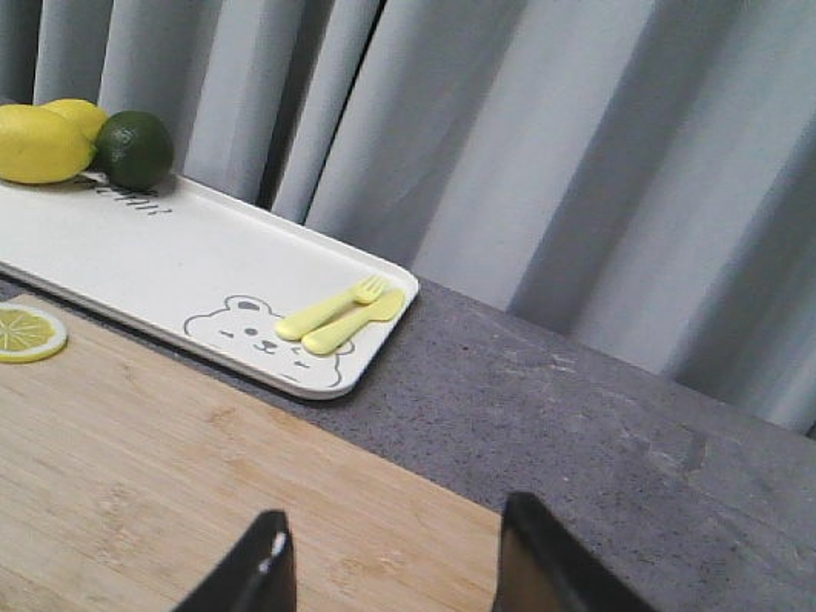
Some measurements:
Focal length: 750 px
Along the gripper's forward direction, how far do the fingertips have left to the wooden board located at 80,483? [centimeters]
20.3cm.
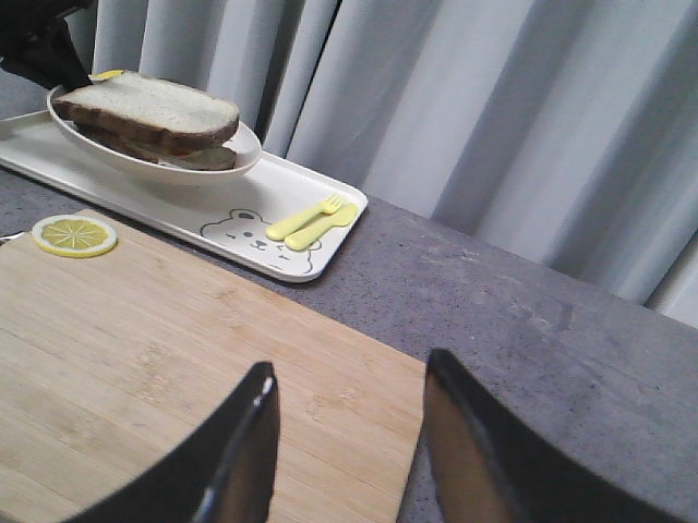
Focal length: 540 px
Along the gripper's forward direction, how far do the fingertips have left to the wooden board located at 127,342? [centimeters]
20.2cm.
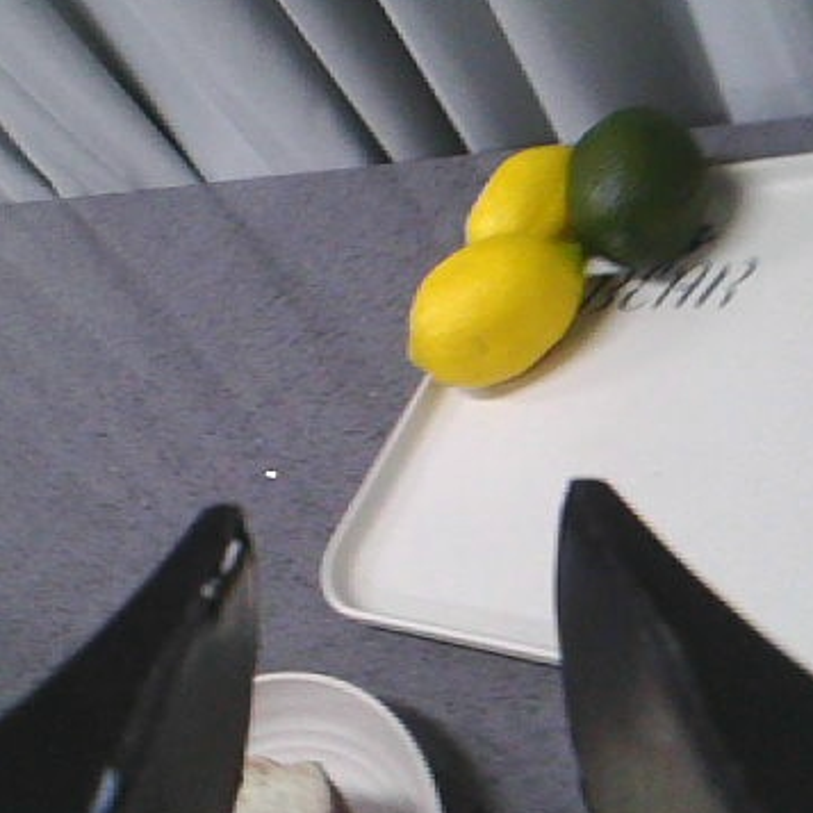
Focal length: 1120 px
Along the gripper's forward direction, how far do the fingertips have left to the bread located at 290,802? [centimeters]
17.6cm.
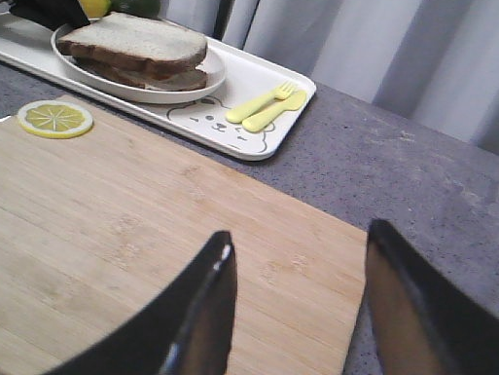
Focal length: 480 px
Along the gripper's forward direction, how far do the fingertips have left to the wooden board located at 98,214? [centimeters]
20.1cm.
